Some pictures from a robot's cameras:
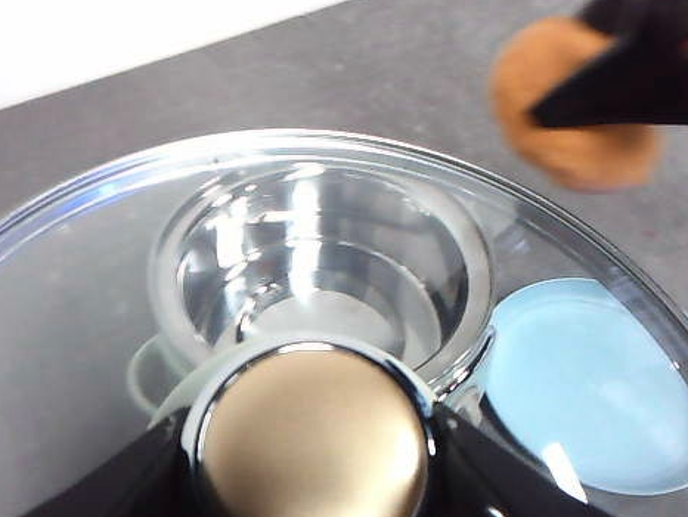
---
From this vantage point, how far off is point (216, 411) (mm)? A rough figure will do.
107 mm.

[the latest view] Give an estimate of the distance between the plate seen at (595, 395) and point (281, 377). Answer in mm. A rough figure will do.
501 mm.

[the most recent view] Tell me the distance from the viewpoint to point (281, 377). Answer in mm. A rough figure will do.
110 mm.

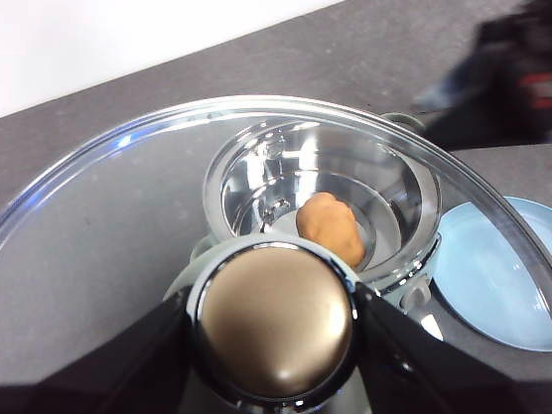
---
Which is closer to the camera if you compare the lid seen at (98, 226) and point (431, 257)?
Point (431, 257).

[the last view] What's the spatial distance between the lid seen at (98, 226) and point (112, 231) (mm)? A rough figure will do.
23 mm.

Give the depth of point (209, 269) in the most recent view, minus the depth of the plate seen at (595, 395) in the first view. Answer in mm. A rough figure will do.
-441 mm.

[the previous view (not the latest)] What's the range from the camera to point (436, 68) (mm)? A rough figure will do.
862 mm.

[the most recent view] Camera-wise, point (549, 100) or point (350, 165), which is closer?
Point (549, 100).

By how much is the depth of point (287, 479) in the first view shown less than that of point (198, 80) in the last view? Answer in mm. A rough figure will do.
691 mm.

